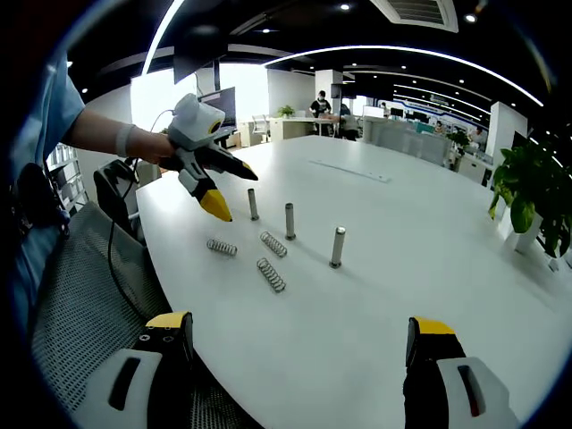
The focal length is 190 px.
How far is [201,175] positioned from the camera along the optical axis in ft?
0.76

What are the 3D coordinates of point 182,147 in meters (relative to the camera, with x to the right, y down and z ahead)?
(-0.163, -0.117, 0.223)

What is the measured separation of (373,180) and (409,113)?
6.09 m

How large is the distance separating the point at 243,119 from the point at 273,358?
192.68 inches

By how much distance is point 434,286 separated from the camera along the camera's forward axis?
7.94 inches

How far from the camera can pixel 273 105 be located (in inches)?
163.34

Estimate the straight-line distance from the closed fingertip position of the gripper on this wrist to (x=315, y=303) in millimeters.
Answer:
83

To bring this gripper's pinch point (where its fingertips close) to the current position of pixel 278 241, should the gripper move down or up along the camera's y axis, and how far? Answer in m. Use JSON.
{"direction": "up", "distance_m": 0.041}

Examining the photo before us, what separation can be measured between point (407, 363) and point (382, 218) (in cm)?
31.3

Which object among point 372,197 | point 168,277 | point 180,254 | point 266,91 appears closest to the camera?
point 168,277

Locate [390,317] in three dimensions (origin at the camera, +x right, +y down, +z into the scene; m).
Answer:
(0.107, 0.101, 0.177)

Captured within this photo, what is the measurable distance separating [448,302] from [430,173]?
0.66 metres

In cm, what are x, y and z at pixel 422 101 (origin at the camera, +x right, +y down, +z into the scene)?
(403.5, -399.6, 397.0)

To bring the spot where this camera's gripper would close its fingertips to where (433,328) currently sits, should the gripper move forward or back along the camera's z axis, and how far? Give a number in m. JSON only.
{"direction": "back", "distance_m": 0.048}

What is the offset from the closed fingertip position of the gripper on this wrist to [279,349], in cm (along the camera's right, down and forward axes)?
(-1.9, 5.7, 3.1)

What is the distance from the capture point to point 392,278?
0.22 m

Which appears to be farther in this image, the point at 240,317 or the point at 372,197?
the point at 372,197

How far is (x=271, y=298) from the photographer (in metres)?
0.21

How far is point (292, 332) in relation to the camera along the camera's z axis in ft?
0.56

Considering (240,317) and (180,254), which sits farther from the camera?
(180,254)

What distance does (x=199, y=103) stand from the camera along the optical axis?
0.656 feet

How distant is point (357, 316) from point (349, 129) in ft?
13.86

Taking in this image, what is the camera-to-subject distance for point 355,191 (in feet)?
1.45

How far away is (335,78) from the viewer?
3799mm

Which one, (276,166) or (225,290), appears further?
(276,166)

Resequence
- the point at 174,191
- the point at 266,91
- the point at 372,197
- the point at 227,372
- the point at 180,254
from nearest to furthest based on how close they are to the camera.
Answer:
the point at 227,372 → the point at 180,254 → the point at 372,197 → the point at 174,191 → the point at 266,91

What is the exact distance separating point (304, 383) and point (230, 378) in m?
0.07
